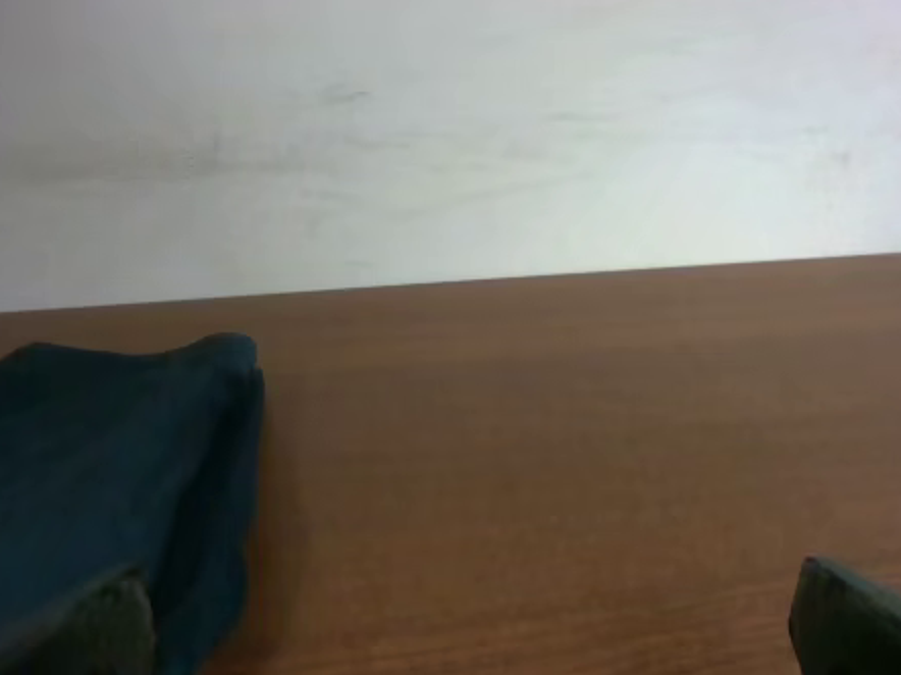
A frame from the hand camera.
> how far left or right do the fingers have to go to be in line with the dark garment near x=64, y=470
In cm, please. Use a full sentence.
The lateral move that lines the hand up with the dark garment near x=64, y=470 is 20.5 cm left.
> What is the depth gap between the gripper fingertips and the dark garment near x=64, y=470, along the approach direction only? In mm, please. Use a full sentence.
Moving straight along its axis, the tool tip reaches the level of the dark garment near x=64, y=470 after 197 mm.
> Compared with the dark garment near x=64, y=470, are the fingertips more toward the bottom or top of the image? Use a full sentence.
The fingertips are closer to the bottom edge than the dark garment near x=64, y=470.
